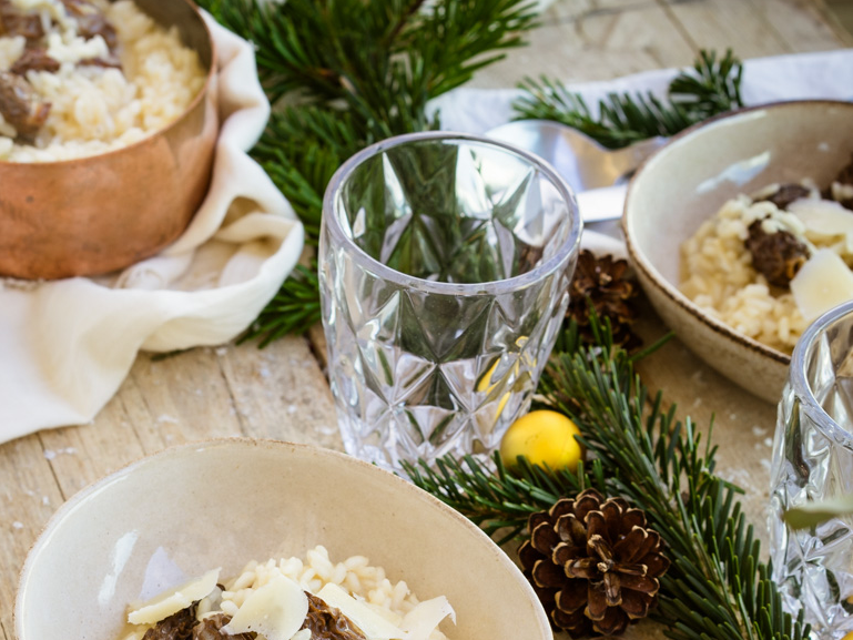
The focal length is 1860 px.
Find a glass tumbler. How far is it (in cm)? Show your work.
Position in the image: (439, 291)
Endpoints: (400, 470), (470, 135)
Size in the image = √((470 − 400)² + (470 − 135)²) = 342 px
True size ≈ 12.9 cm
Depth = focal length × true size / size in the image = 1860 × 12.9 / 342 = 70.2 cm
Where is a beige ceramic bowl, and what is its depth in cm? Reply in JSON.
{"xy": [264, 526], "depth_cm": 66.4}
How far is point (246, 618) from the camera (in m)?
0.594
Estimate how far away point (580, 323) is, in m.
0.767
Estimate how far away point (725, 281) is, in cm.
76.6
